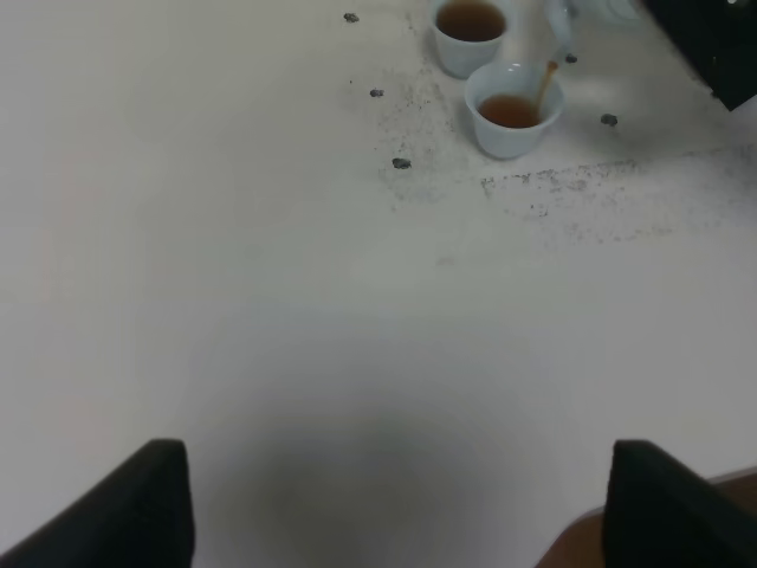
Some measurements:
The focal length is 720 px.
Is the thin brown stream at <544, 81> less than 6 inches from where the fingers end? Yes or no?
No
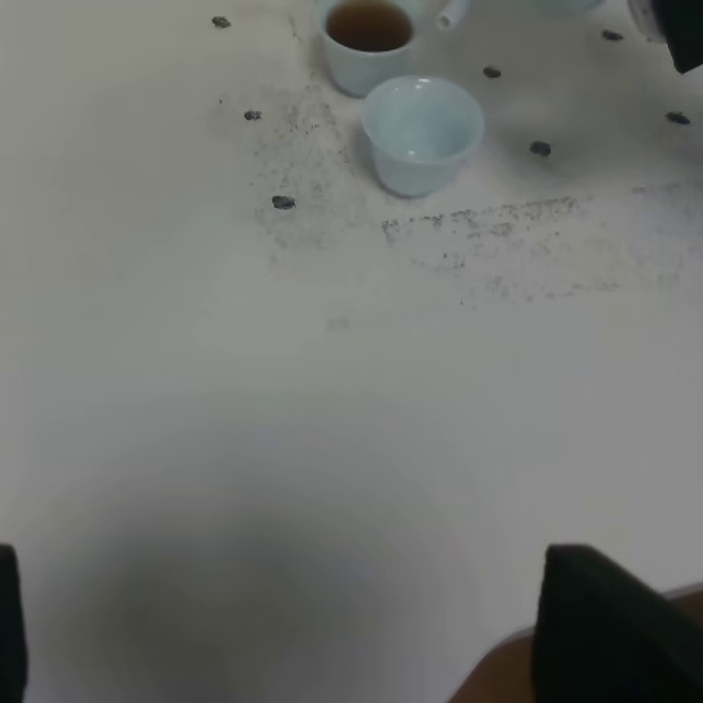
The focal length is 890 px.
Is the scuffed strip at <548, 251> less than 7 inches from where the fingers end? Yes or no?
No
